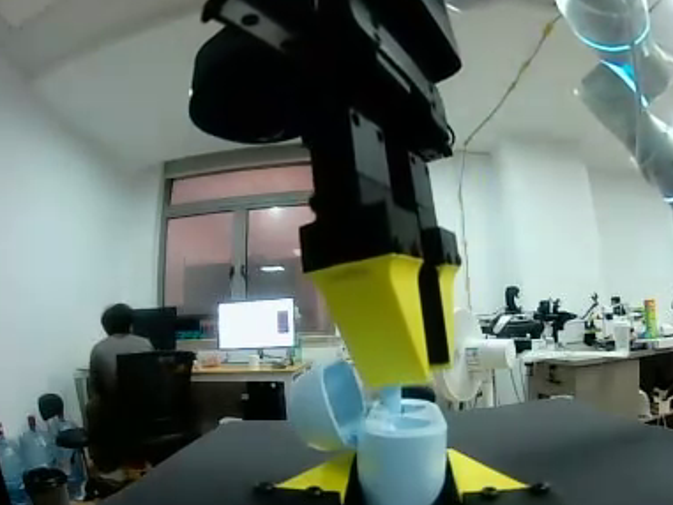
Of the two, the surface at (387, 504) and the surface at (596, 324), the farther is the surface at (596, 324).
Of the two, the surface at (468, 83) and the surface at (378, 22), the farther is the surface at (468, 83).
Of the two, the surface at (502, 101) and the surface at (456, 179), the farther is the surface at (456, 179).
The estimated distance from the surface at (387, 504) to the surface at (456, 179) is 3.1 m.
